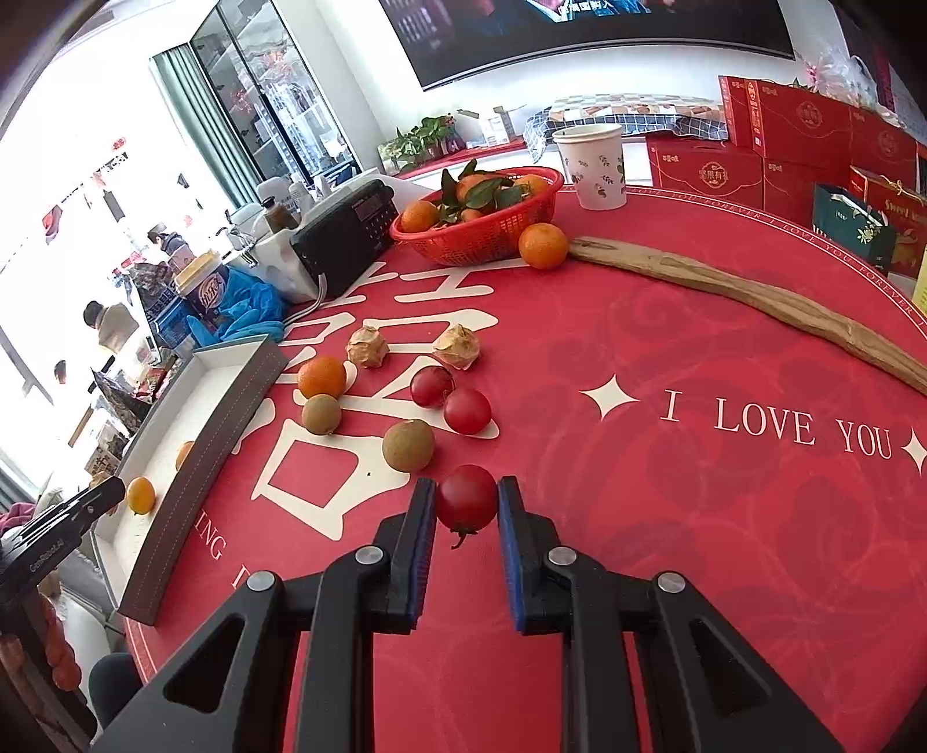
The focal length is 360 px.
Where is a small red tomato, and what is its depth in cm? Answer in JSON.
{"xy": [467, 499], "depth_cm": 11.1}
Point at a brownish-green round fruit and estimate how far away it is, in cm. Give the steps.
Pixel: (409, 445)
Edge pixels: (382, 440), (435, 450)
Size in pixels = √((435 − 382)² + (450 − 440)²) = 54 px
True size ≈ 2.6 cm
Distance from the camera = focal length × true size ÷ size in pixels = 360 × 2.6 ÷ 54 = 17.3 cm
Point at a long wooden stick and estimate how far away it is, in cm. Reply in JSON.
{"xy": [754, 299], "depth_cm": 16.1}
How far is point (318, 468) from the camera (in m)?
0.204
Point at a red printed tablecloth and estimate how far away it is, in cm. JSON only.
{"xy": [696, 522], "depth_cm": 11.2}
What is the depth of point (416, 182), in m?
1.616
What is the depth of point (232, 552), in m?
0.181
